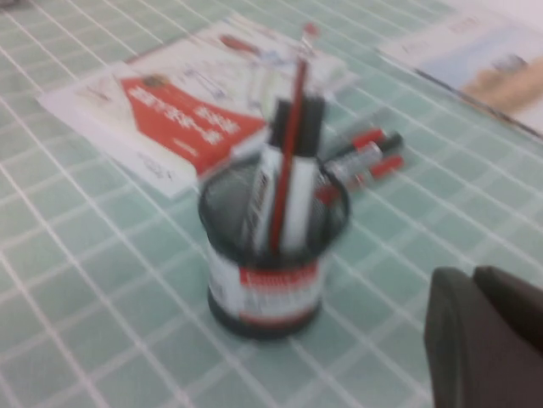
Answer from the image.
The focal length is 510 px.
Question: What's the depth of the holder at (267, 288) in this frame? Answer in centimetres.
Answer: 30.9

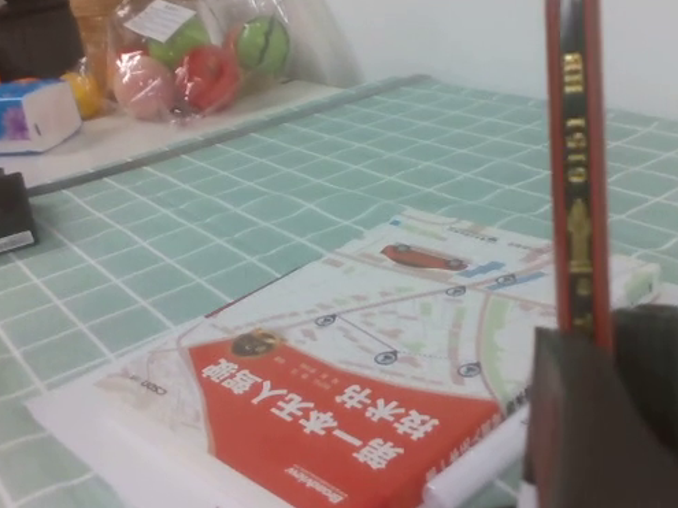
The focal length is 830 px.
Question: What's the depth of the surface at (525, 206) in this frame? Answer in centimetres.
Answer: 56.4

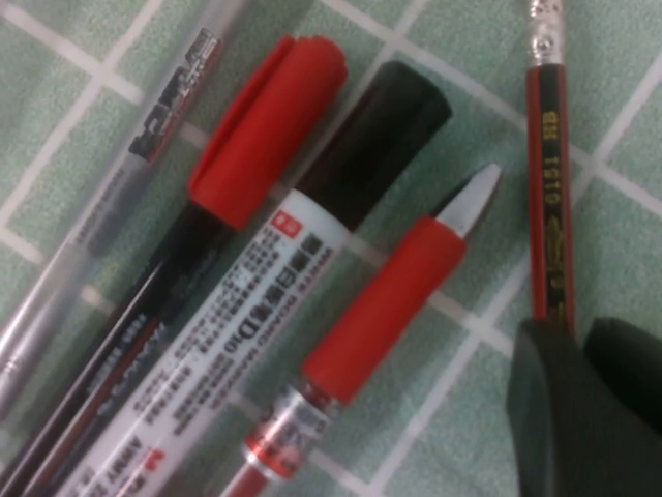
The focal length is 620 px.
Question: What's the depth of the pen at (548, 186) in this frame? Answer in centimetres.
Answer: 12.5

